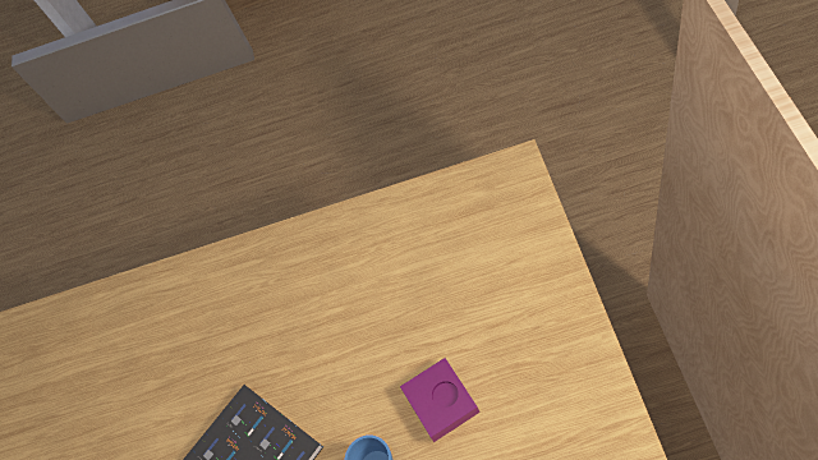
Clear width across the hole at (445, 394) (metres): 0.038
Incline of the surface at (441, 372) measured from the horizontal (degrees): 0
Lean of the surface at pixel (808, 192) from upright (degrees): 0
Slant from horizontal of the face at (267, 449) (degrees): 0
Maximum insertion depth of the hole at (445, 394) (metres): 0.007
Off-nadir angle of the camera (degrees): 32
